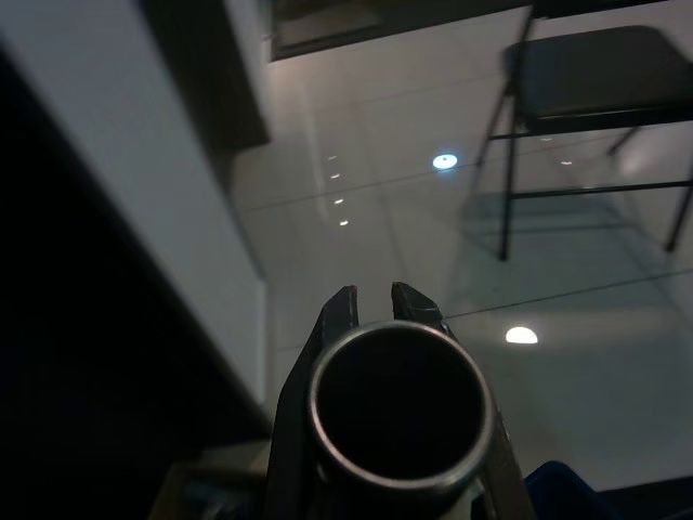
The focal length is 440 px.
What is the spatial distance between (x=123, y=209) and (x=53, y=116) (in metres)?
0.106

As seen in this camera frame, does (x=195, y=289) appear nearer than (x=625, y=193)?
Yes

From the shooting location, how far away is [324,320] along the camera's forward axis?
0.079 metres

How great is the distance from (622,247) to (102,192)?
0.991m

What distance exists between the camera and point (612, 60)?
0.850 m

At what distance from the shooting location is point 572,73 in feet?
2.755

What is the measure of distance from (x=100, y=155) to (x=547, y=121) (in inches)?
28.34

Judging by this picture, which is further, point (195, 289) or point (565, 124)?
point (565, 124)

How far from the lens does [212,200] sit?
2.432 feet

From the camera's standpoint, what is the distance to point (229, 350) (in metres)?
0.656

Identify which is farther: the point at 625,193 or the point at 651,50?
the point at 625,193

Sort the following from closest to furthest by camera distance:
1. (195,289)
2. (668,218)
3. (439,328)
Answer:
(439,328) → (195,289) → (668,218)

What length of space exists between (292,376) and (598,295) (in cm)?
96.4

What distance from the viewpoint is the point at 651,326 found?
0.831 metres

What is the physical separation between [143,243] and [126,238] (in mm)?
26

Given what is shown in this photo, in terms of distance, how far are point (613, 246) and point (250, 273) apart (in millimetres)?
778

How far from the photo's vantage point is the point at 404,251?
3.379ft

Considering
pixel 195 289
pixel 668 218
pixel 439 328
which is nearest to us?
pixel 439 328

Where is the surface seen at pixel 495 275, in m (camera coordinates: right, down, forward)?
(0.323, 0.027, 0.948)

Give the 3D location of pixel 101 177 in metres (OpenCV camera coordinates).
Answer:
(-0.218, -0.077, 0.392)

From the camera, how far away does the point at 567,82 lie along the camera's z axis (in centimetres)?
82.2

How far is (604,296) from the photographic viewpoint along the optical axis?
0.881 m

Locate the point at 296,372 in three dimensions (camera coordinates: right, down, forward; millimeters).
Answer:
(-8, 18, 72)
